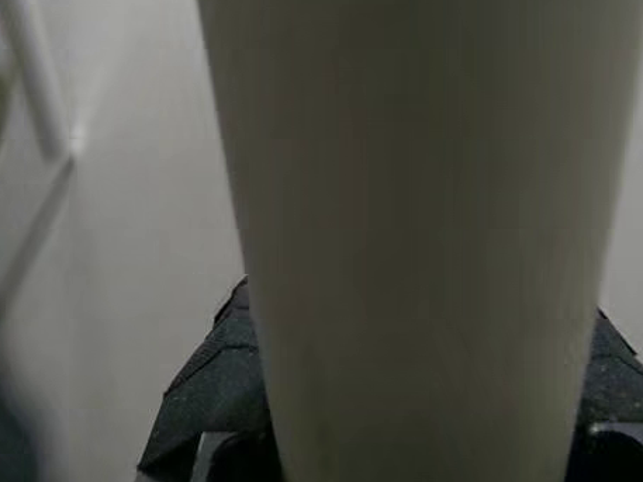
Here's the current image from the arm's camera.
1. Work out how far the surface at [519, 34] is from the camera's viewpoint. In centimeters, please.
4.2
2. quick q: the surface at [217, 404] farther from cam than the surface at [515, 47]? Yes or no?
yes
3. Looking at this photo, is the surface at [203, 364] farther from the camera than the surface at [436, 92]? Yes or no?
yes
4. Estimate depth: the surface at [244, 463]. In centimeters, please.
6.1
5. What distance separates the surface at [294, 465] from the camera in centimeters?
6.1
